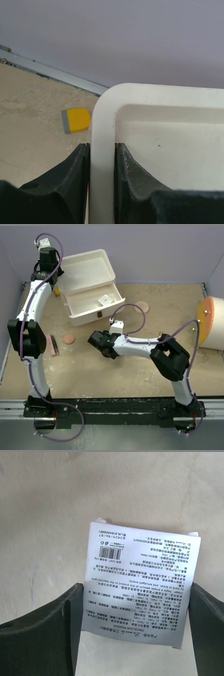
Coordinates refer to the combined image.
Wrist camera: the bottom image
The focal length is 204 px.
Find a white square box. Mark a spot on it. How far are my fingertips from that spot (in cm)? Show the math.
Where the fingertips would meet: at (137, 588), depth ≈ 15.0 cm
White square box: at (143, 578), depth ≈ 13.5 cm
Forward = object depth - fingertip depth = 13.5 - 15.0 = -1.5 cm
Right of the fingertips ≈ 0.4 cm
Down from the fingertips ≈ -0.8 cm
Total distance = √(forward² + right² + down²) = √((-1.5)² + 0.4² + (-0.8)²) = 1.7 cm
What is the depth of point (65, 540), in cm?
16.4
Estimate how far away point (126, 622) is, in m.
0.14
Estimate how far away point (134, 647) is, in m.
0.18
